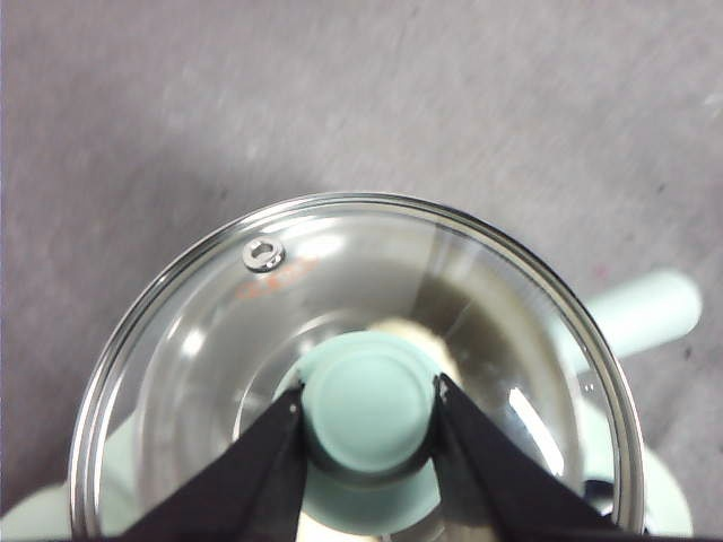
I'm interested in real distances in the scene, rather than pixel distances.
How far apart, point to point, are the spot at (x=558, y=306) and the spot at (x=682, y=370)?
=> They're about 23.6 cm apart.
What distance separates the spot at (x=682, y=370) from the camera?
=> I'd estimate 34.3 cm.
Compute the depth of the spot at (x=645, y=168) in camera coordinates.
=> It's roughly 39.6 cm from the lens.
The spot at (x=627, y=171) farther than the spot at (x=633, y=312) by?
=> 16.7 cm.
